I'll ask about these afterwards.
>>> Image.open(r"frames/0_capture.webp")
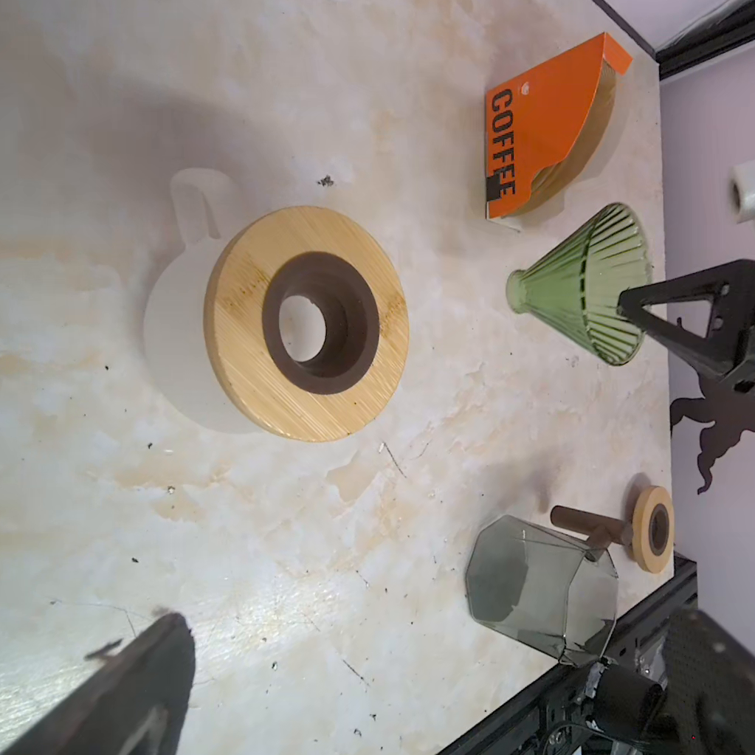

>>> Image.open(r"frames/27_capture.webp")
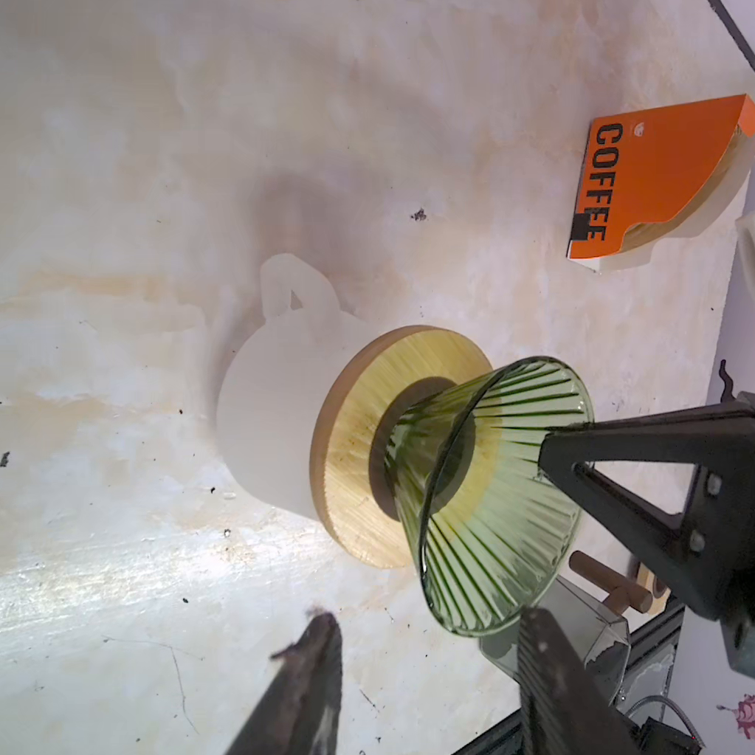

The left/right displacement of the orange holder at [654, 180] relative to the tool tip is 17.8 cm right.
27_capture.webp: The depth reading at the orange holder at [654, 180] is 37.9 cm.
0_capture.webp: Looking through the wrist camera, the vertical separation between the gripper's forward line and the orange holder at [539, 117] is 7.4 cm up.
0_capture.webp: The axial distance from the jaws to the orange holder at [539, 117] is 39.5 cm.
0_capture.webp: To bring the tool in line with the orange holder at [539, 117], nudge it right.
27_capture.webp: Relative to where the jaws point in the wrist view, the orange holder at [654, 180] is 3.5 cm up.
